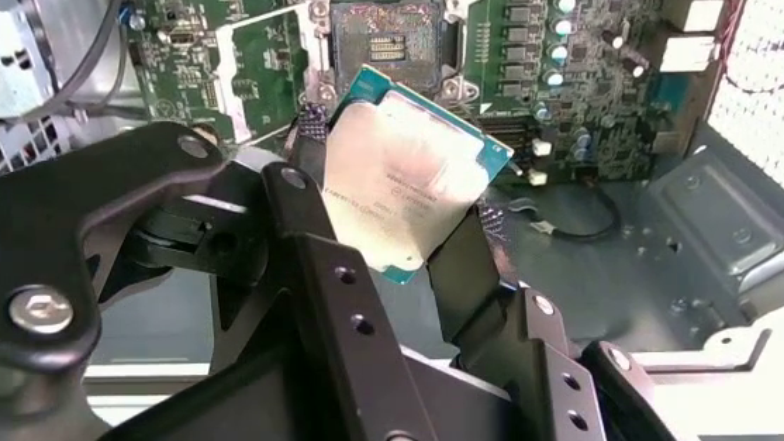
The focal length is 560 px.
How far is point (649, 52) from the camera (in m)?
0.294
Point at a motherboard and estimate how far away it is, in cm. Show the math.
Pixel: (555, 17)
Edges: (130, 37), (717, 37)
Size in pixels = 717 - 130 = 587 px
True size: about 30.2 cm
Depth = focal length * true size / size in pixels = 560 * 30.2 / 587 = 28.8 cm
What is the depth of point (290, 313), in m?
0.087
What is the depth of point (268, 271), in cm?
9.6
